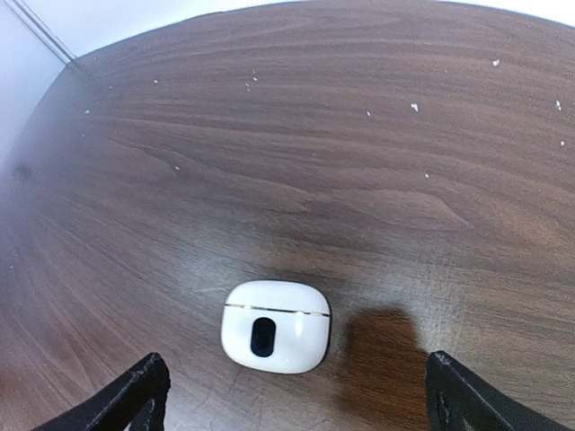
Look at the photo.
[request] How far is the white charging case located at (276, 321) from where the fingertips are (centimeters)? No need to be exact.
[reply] 4
